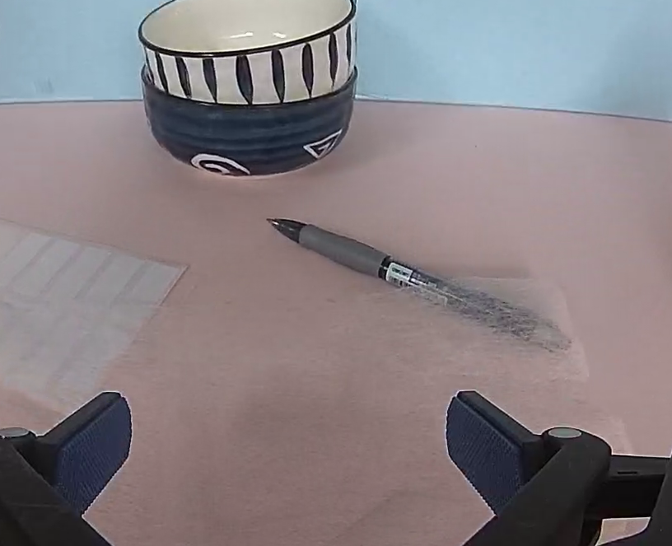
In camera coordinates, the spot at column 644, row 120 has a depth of 43.3cm.
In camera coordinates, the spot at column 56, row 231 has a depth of 27.0cm.
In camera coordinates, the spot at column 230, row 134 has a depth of 28.1cm.
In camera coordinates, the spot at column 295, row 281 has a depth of 25.5cm.
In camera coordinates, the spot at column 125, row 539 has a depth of 15.8cm.
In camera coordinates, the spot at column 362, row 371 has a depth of 21.8cm.
